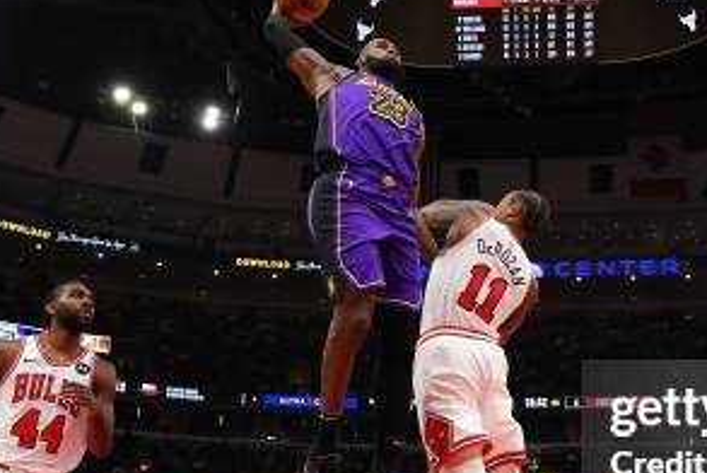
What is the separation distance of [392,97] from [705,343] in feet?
110

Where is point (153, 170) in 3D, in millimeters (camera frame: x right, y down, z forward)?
(-6075, -2014, 39103)

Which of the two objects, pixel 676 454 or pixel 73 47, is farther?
pixel 73 47

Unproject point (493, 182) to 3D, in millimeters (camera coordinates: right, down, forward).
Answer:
(4293, -1664, 38495)

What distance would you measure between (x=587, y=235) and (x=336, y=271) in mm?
33403

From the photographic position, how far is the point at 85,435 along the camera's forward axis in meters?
6.35

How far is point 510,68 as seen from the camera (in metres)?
15.0

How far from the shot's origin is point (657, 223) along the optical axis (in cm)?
3781

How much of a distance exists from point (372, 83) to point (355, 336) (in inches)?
45.2

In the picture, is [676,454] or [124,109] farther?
[124,109]

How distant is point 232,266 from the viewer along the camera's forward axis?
127ft

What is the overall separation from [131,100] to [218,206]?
421 cm

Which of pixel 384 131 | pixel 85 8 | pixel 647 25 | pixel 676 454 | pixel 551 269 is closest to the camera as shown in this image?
pixel 384 131

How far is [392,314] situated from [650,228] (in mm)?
33342

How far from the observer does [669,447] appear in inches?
972

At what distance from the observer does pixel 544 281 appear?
38426 mm

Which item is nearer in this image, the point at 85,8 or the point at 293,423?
the point at 85,8

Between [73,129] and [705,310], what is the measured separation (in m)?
20.2

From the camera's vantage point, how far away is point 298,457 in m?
40.3

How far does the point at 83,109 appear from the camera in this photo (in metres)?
38.3

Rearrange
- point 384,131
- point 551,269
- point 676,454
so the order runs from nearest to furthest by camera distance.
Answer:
point 384,131, point 676,454, point 551,269

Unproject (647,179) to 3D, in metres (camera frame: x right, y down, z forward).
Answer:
(8.92, -1.72, 37.74)

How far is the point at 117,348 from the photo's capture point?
1510 inches
